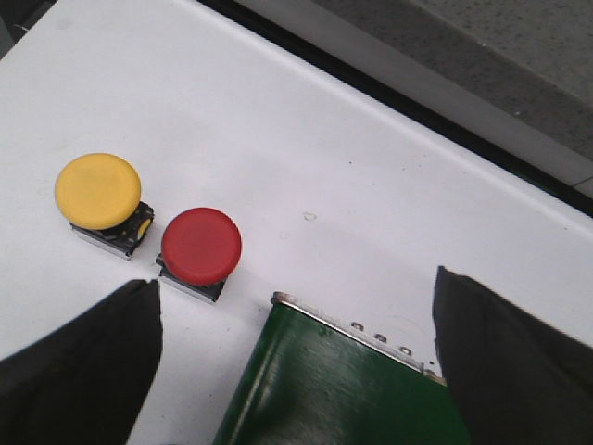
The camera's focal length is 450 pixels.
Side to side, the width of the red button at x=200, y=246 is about 1.5 inches.
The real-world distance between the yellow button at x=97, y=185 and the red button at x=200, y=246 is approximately 2.3 inches.
